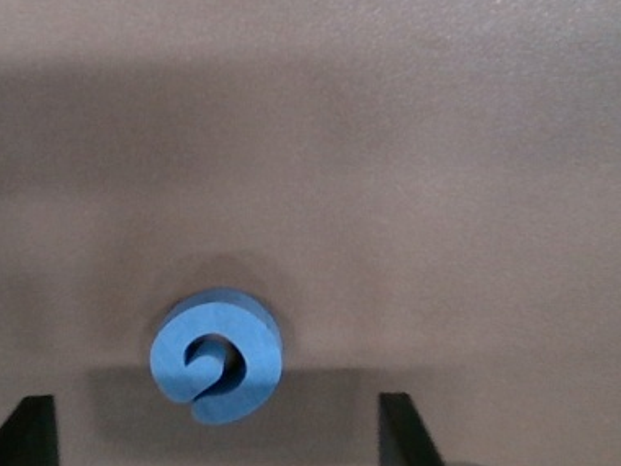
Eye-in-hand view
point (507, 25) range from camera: 140mm
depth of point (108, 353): 159mm
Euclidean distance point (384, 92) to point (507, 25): 30mm
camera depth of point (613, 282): 161mm
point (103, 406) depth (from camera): 163mm
